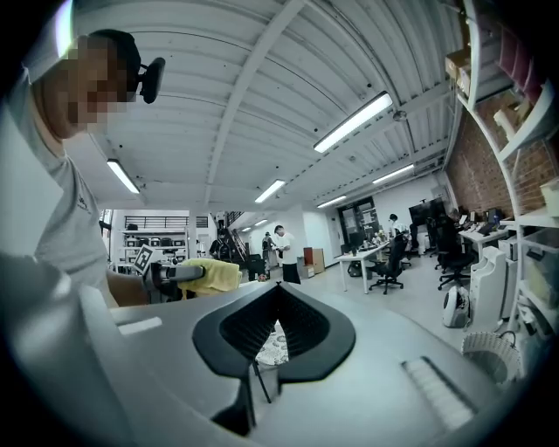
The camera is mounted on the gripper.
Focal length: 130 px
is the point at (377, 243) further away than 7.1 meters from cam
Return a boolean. False
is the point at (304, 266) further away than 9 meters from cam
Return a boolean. False
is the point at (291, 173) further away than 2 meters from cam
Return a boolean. True
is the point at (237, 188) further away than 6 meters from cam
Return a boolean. False
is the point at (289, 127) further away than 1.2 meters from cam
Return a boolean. True
